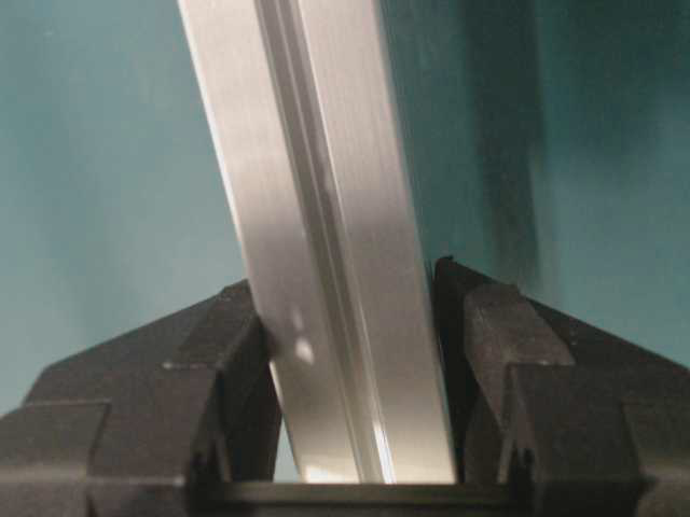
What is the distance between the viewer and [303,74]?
10.7cm

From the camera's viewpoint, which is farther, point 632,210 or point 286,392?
point 632,210

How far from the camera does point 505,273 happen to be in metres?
0.204

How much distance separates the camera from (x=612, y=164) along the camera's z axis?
19.1 centimetres

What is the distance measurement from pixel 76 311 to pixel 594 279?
0.157 meters

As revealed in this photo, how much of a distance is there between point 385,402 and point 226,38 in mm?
65

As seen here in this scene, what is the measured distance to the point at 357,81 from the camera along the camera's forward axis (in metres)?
0.106

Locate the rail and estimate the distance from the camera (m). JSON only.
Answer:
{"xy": [323, 236], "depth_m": 0.116}

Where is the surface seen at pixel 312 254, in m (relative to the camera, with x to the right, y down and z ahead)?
(-0.005, -0.002, 0.114)

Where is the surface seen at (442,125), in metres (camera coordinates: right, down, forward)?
(0.028, -0.039, 0.193)

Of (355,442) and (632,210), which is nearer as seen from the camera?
(355,442)

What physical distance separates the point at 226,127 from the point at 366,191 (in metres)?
0.024

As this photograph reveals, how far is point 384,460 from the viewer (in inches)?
5.02

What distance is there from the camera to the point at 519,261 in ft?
0.664

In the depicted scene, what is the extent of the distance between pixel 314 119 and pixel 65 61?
0.113m

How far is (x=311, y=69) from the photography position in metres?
0.106

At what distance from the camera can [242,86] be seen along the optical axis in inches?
4.22
